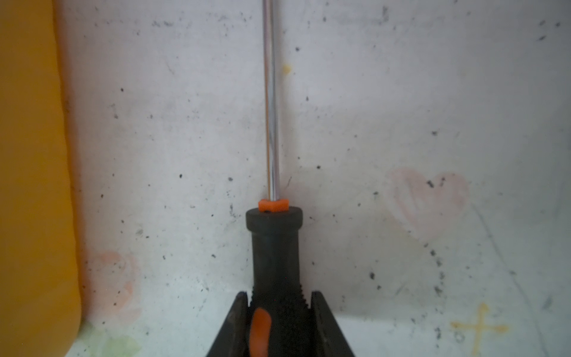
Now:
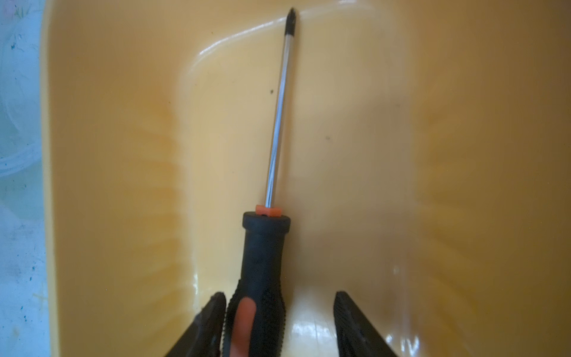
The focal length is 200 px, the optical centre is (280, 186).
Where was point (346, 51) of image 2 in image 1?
out of view
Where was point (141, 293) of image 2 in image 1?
out of view
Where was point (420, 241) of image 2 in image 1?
[67, 182]
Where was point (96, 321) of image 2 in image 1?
out of view
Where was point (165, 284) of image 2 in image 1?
out of view
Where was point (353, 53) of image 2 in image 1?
out of view
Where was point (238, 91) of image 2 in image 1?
out of view
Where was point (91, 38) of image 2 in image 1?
out of view
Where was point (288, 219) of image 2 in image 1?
moved
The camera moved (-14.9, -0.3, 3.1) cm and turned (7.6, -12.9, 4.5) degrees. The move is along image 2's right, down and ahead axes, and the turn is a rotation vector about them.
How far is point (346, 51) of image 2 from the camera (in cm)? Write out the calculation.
In image 1: out of view, so can't triangulate
Estimated depth ≈ 10.3 cm
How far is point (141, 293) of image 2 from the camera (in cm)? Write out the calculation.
In image 1: out of view, so can't triangulate
Estimated depth ≈ 11.0 cm
